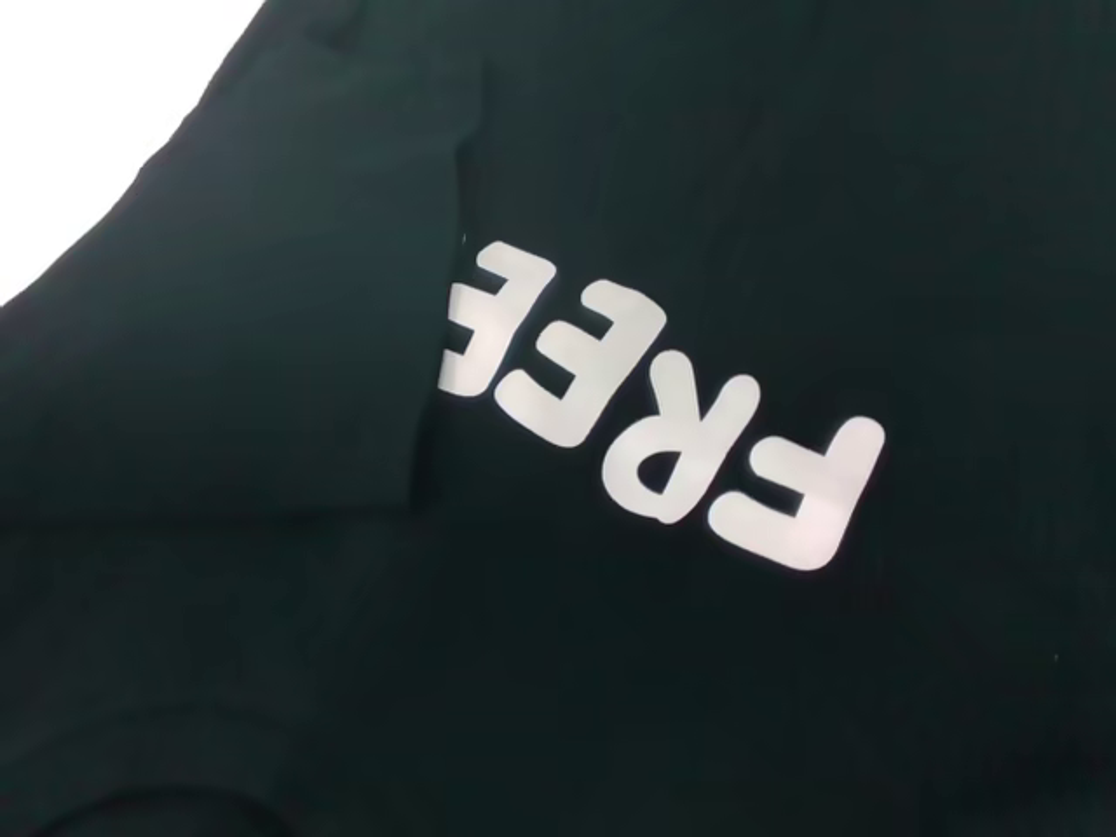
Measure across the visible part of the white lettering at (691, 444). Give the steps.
Actual size ≈ 2.7 cm
Edge pixels: (640, 419), (723, 460)
Apparent size = √((723 − 640)² + (460 − 419)²) = 93 px
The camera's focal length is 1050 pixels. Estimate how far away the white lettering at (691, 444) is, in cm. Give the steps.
Depth = focal length × actual size ÷ apparent size = 1050 × 2.7 ÷ 93 = 30.5 cm
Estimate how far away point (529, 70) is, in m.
0.379
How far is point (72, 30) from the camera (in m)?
0.464
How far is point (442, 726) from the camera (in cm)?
27.9
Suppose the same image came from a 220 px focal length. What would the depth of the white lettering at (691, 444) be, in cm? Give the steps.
Depth = focal length × actual size ÷ apparent size = 220 × 2.7 ÷ 93 = 6.4 cm
